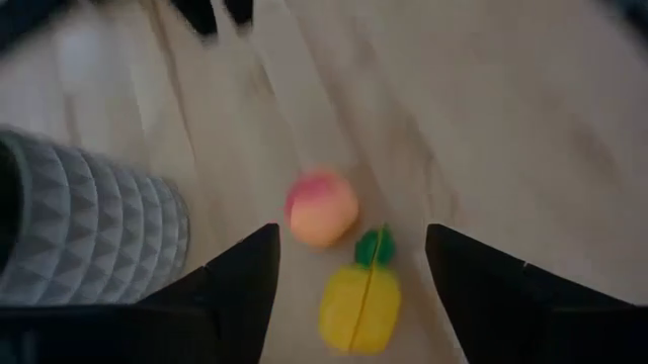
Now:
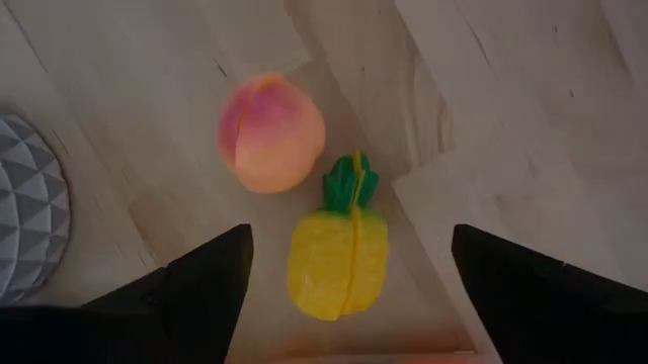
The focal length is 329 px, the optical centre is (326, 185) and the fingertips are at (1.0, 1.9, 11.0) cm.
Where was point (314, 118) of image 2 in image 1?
[350, 198]
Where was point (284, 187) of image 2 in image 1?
[322, 242]
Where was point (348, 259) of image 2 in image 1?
[362, 298]
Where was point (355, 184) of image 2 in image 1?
[375, 245]
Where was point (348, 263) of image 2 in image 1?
[361, 301]
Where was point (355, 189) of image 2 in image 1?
[375, 249]
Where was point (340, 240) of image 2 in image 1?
[358, 283]
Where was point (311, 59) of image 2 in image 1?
[358, 162]
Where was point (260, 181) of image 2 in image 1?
[306, 236]
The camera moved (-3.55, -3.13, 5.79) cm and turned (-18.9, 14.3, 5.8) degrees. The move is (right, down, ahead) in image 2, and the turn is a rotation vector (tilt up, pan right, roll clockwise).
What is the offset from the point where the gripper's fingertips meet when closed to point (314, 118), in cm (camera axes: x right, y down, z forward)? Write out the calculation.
Match in image 1: (350, 198)
Lens distortion: small
Corrected for the turn = (350, 198) rotated by (18.9, -14.3, -5.8) degrees = (261, 87)
Disparity in x = 261 − 314 = -53 px
Pixels from centre = 261 − 326 = -65 px
Depth = (focal length × move right − pixels from centre × move ahead) / disparity = (329 × (-3.55) − (-65) × 5.79) / (-53) = (-1167.95 − (-376.35)) / (-53) = -791.6 / (-53) = 14.9 cm
Right of the camera = (x − centre x) × depth / focal length = (314 − 326) × 14.9 / 329 = -0.5 cm
Down from the camera = (y − centre y) × depth / focal length = (118 − 185) × 14.9 / 329 = -3.0 cm
Offset = (right, down, depth) − fingertips = (-0.5, -3.0, 14.9) − (1.0, 1.9, 11.0) = (-1.5, -4.9, 3.9) cm
Between the fingers? no
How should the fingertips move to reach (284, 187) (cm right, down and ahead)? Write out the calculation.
Match in image 1: (322, 242)
Lens distortion: small
Corrected for the turn = (322, 242) rotated by (18.9, -14.3, -5.8) degrees = (238, 137)
Disparity in y = 137 − 187 = -50 px
Pixels from centre = 137 − 185 = -48 px
Depth = (focal length × move down − pixels from centre × move ahead) / disparity = (329 × (-3.13) − (-48) × 5.79) / (-50) = (-1029.77 − (-277.92)) / (-50) = -751.85 / (-50) = 15.0 cm
Right of the camera = (x − centre x) × depth / focal length = (284 − 326) × 15.0 / 329 = -1.9 cm
Down from the camera = (y − centre y) × depth / focal length = (187 − 185) × 15.0 / 329 = 0.1 cm
Offset = (right, down, depth) − fingertips = (-1.9, 0.1, 15.0) − (1.0, 1.9, 11.0) = (-2.9, -1.8, 4.0) cm
Between the fingers? no
